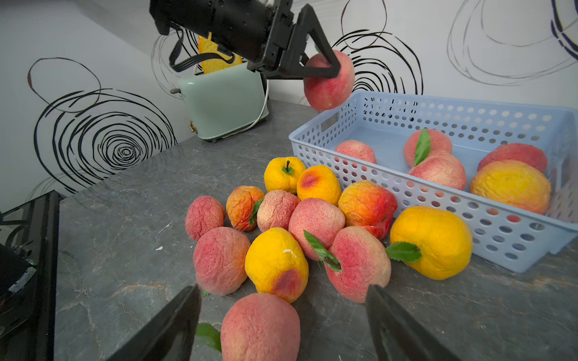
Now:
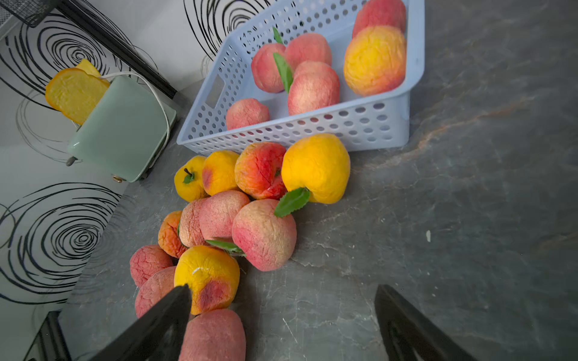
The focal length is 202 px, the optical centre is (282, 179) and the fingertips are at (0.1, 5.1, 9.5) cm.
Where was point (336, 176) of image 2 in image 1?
[464, 257]
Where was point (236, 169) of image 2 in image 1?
[349, 191]
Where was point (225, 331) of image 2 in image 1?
[294, 328]
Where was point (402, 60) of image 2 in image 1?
[546, 204]
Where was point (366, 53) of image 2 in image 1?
[515, 179]
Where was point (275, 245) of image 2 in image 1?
[380, 279]
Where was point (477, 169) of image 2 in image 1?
out of view
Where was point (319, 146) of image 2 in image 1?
[459, 223]
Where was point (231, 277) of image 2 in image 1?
[305, 280]
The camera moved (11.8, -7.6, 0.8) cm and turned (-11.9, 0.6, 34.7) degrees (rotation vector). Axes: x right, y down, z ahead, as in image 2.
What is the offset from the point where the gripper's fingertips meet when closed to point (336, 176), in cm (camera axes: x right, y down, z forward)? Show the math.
In image 1: (464, 257)
Lens distortion: small
Corrected for the turn = (464, 257) rotated by (11.9, -0.6, -34.7) degrees = (460, 101)
Disparity in x = 460 - 336 = 124 px
Pixels from centre = 460 - 282 = 178 px
Depth = (focal length * move right - pixels from centre * move ahead) / disparity = (202 * 11.8 - 178 * 0.8) / 124 = (2383.6 - 142.4) / 124 = 2241.2 / 124 = 18.1 cm
Right of the camera = (x - centre x) * depth / focal length = (336 - 282) * 18.1 / 202 = 4.8 cm
Down from the camera = (y - centre y) * depth / focal length = (176 - 179) * 18.1 / 202 = -0.3 cm
From the fingertips = (right, down, depth) - fingertips = (4.8, -0.3, 18.1) - (0.1, 5.1, 9.5) = (4.7, -5.4, 8.6) cm
Between the fingers? no
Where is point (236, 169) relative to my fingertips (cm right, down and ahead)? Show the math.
In image 1: (349, 191)
Lens distortion: small
Corrected for the turn = (349, 191) rotated by (11.9, -0.6, -34.7) degrees = (331, 110)
Disparity in x = 331 - 236 = 95 px
Pixels from centre = 331 - 282 = 49 px
Depth = (focal length * move right - pixels from centre * move ahead) / disparity = (202 * 11.8 - 49 * 0.8) / 95 = (2383.6 - 39.2) / 95 = 2344.4 / 95 = 24.7 cm
Right of the camera = (x - centre x) * depth / focal length = (236 - 282) * 24.7 / 202 = -5.6 cm
Down from the camera = (y - centre y) * depth / focal length = (169 - 179) * 24.7 / 202 = -1.2 cm
From the fingertips = (right, down, depth) - fingertips = (-5.6, -1.2, 24.7) - (0.1, 5.1, 9.5) = (-5.7, -6.3, 15.2) cm
Between the fingers? no
